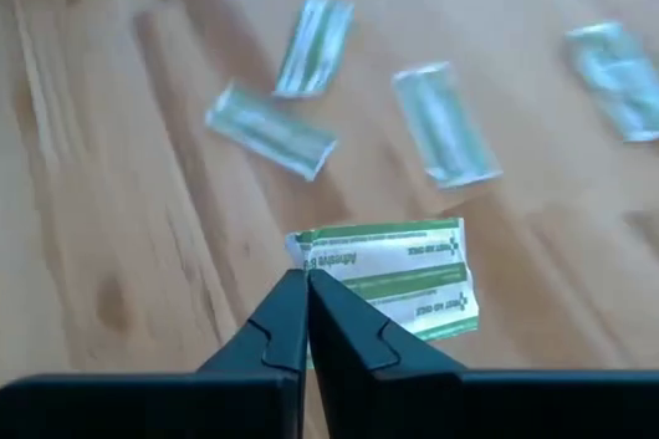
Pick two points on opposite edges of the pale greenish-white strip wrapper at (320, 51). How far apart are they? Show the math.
Physical size ≈ 3.7 cm
Edge pixels: (291, 41), (339, 58)
Apparent size = √((339 - 291)² + (58 - 41)²) = 51 px
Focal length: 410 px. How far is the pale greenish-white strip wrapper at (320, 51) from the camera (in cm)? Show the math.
Distance = focal length × physical size / apparent size = 410 × 3.7 / 51 = 29.7 cm
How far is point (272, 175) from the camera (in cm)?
25.4
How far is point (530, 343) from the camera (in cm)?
20.4
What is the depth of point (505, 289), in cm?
21.5
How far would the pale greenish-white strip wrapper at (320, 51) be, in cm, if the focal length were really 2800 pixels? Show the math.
Distance = focal length × physical size / apparent size = 2800 × 3.7 / 51 = 203.1 cm
